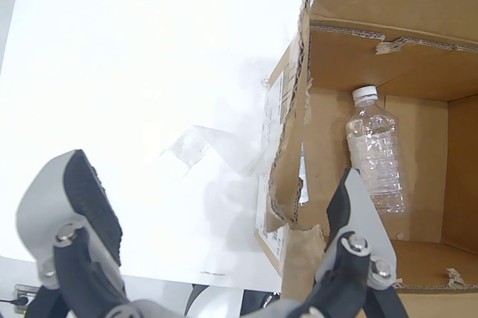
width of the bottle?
A gripper closing on the bottle needs an opening of about 6.6 centimeters.
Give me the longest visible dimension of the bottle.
Tip to tip, the bottle measures about 18.0 centimeters.
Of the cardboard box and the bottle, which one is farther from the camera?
Ranking the bottle and the cardboard box by depth, the farther comes out as the bottle.
